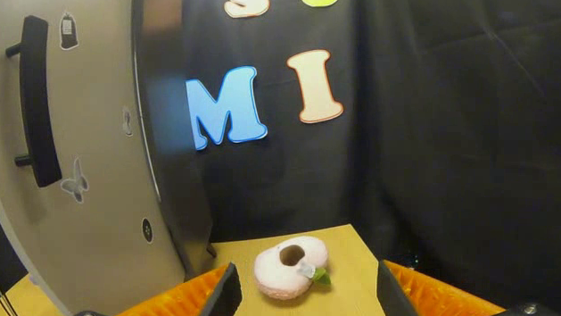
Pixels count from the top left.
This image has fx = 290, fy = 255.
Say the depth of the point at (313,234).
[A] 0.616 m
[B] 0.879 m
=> B
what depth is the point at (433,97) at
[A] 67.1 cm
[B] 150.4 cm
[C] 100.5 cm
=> A
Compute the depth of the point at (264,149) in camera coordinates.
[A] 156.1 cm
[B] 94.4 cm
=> B
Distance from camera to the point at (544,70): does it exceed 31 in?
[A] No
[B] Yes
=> A
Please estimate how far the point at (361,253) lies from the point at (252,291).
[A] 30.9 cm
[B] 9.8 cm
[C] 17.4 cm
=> A
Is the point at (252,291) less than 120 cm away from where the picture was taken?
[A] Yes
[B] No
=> A
